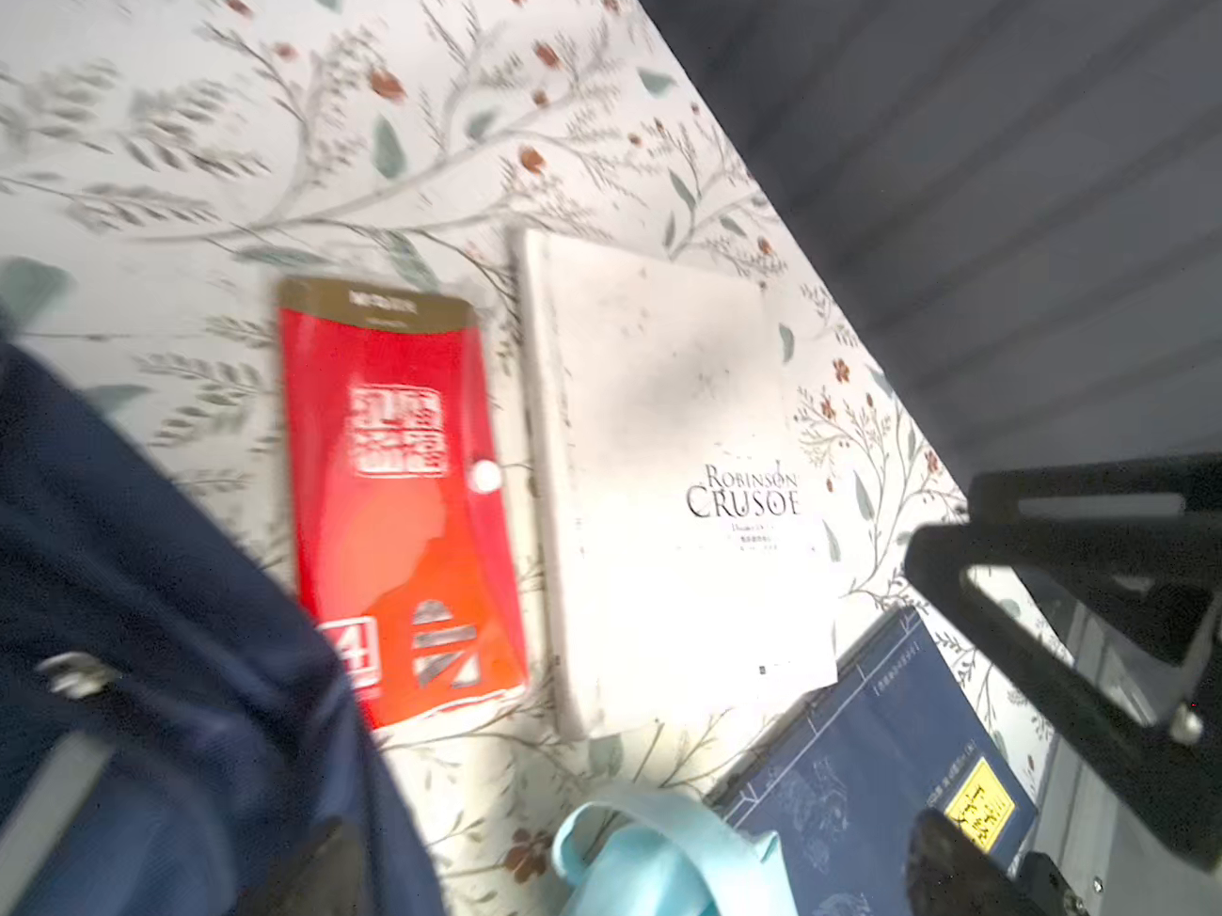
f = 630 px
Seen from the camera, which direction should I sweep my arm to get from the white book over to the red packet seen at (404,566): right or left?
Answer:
Left.
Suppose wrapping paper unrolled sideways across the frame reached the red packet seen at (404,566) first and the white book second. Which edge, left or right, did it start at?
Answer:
Left.
